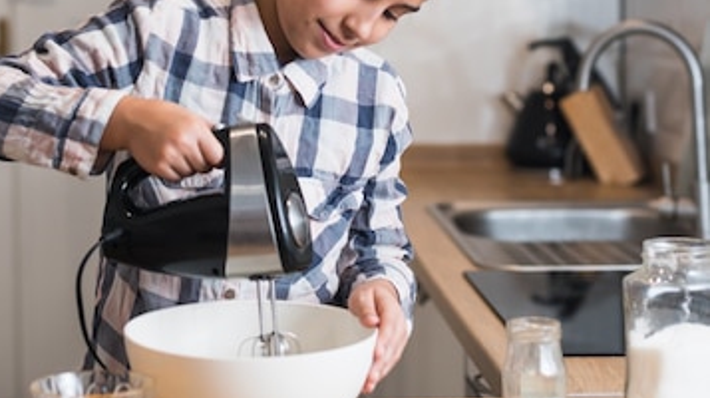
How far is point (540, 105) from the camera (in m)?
3.32
